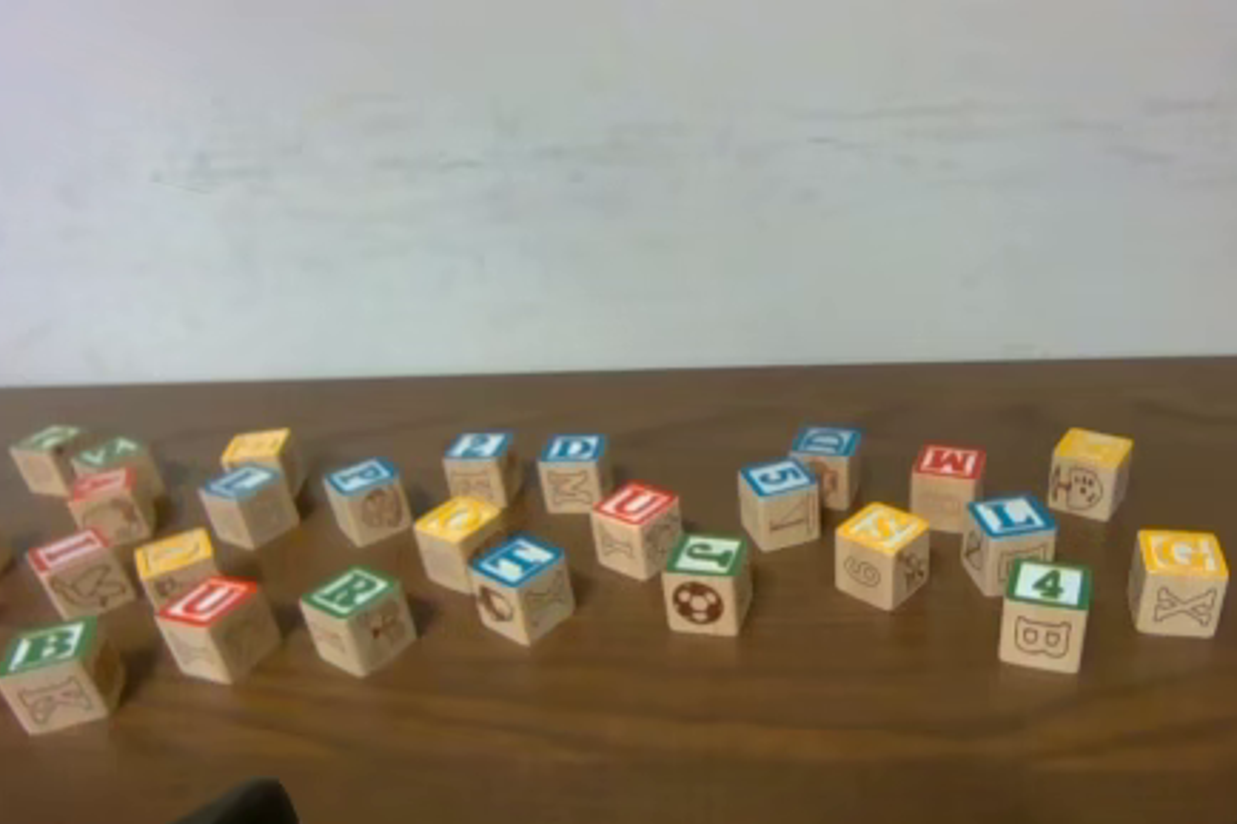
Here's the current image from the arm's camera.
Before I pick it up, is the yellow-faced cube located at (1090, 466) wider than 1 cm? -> yes
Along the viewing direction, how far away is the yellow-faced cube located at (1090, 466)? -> roughly 16.9 in
